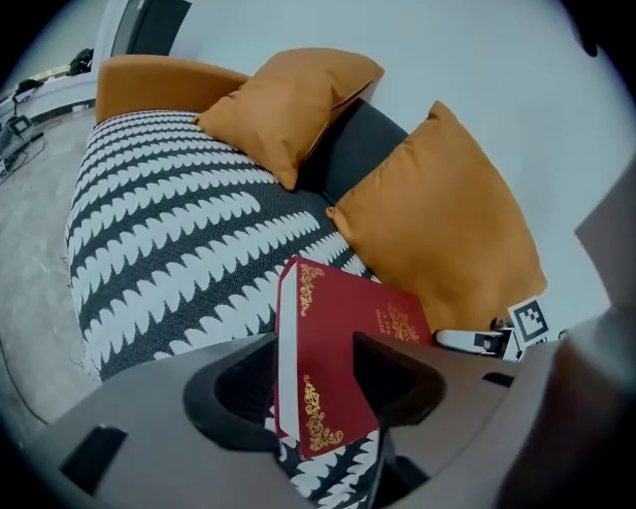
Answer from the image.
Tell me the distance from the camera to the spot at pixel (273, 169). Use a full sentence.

The depth of the spot at pixel (273, 169) is 30.0 cm.

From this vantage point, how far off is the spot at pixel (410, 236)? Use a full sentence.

Looking through the camera, the spot at pixel (410, 236) is about 28.2 cm away.

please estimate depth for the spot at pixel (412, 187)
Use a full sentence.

The spot at pixel (412, 187) is at a depth of 25.3 cm.

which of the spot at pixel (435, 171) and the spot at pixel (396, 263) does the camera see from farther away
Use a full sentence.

Of the spot at pixel (435, 171) and the spot at pixel (396, 263), the more distant from the viewpoint is the spot at pixel (396, 263).

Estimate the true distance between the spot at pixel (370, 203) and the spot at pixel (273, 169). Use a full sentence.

As the crow flies, the spot at pixel (370, 203) to the spot at pixel (273, 169) is 21.4 cm.

